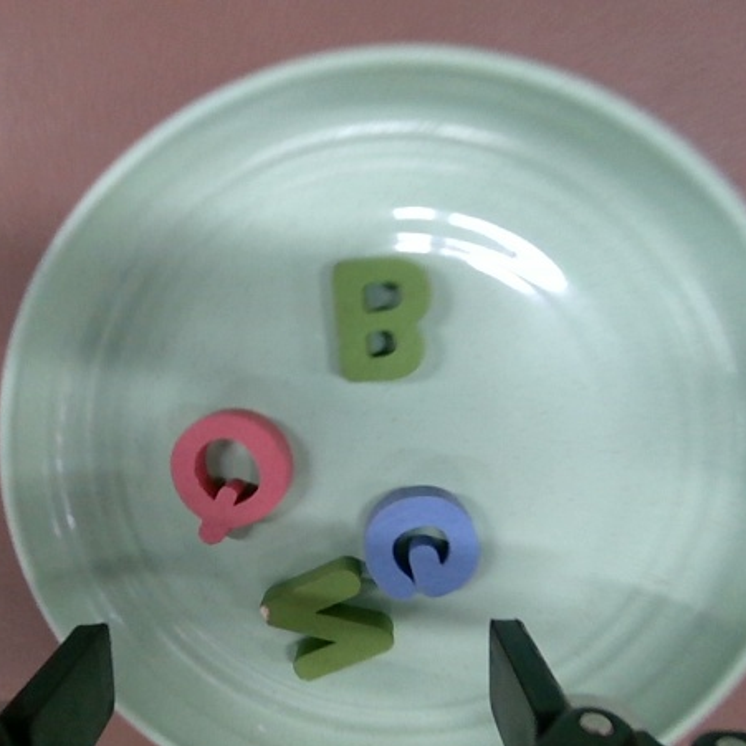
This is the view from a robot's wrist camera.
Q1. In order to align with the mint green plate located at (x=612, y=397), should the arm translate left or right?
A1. Right.

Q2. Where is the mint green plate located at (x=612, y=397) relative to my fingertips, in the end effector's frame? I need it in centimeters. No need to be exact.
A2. Right 8 cm / up 6 cm / forward 1 cm.

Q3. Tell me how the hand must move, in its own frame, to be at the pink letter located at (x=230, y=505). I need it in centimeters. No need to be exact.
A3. Left 2 cm / up 3 cm / forward 2 cm.

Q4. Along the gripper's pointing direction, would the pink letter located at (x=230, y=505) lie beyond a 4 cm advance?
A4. No.

